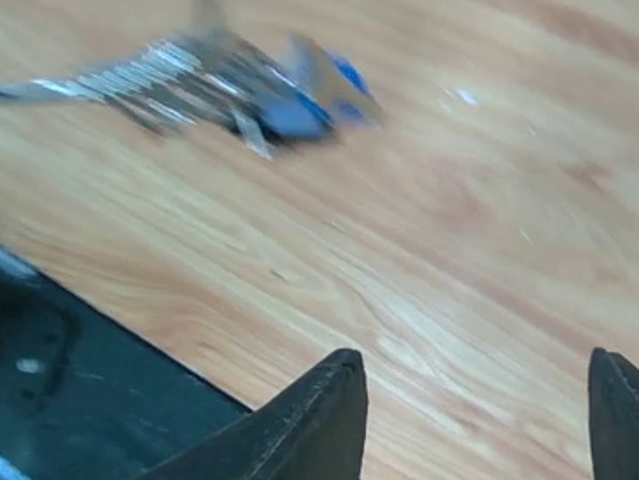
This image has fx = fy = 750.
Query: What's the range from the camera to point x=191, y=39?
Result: ~0.475 m
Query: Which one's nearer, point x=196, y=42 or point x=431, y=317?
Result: Point x=431, y=317
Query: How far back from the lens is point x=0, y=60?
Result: ~0.546 m
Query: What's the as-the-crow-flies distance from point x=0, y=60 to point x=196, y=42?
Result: ~0.152 m
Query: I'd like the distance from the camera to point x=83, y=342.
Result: ~0.504 m
